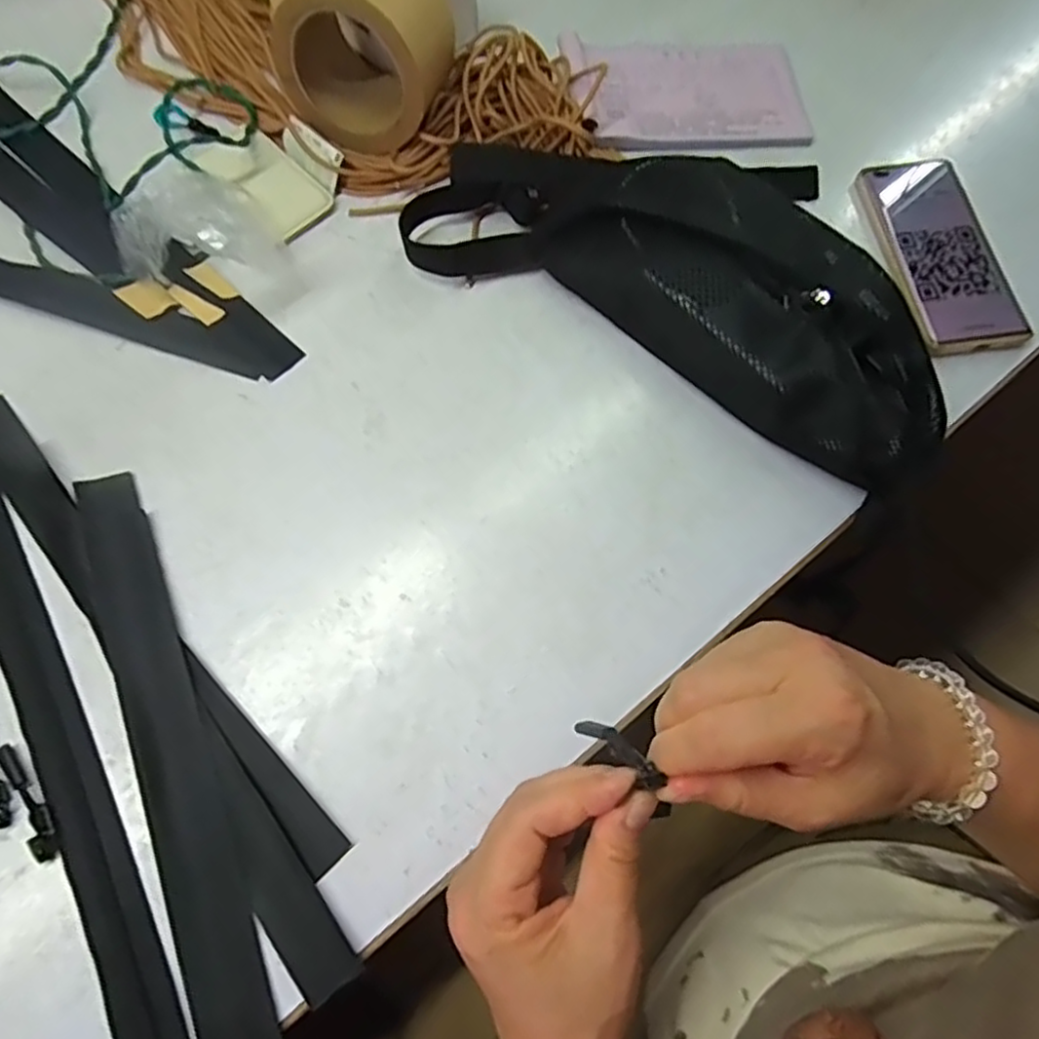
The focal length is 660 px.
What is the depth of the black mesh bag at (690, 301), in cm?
43.4
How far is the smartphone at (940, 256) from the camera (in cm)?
48.1
